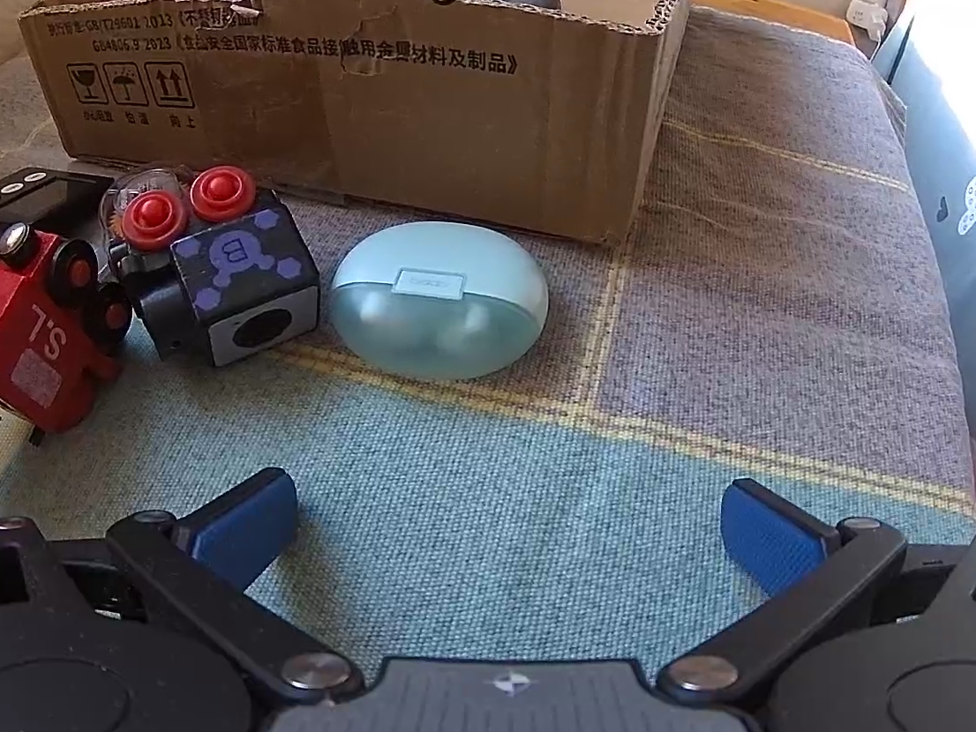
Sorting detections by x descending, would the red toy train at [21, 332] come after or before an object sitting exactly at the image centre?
after
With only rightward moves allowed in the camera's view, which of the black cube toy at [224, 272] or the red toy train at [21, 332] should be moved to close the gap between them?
the red toy train
